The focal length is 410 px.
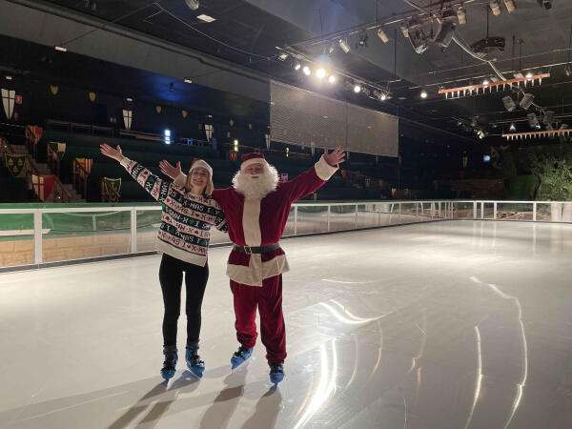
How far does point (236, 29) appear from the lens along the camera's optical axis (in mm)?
7176

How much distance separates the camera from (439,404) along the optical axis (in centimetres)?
172

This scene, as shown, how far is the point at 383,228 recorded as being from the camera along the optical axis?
10914 mm

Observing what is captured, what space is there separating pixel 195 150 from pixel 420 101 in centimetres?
727

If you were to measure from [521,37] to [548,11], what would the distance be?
107cm

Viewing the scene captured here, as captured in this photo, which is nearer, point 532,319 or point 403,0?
point 532,319

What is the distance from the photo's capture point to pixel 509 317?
298 cm

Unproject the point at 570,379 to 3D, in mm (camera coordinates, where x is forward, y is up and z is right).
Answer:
(1966, -794, 1367)

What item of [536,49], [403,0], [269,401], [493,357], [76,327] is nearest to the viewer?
[269,401]

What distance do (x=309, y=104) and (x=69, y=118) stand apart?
8361mm

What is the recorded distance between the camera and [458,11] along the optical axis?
5.54 meters

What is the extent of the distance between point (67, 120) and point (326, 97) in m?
8.59

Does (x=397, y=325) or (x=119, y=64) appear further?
(x=119, y=64)

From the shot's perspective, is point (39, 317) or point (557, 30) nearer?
point (39, 317)

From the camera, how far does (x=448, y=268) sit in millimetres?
5031

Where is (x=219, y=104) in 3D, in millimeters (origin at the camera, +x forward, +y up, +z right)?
(13992, 3765, -2265)

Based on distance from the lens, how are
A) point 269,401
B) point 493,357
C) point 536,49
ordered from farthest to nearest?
point 536,49 → point 493,357 → point 269,401

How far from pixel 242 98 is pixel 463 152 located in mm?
17917

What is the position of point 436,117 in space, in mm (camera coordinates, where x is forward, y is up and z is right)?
(15539, 3674, 5701)

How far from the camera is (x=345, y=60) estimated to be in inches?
345

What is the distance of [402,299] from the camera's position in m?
3.52

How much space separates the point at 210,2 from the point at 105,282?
4415mm

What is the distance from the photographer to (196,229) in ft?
6.46
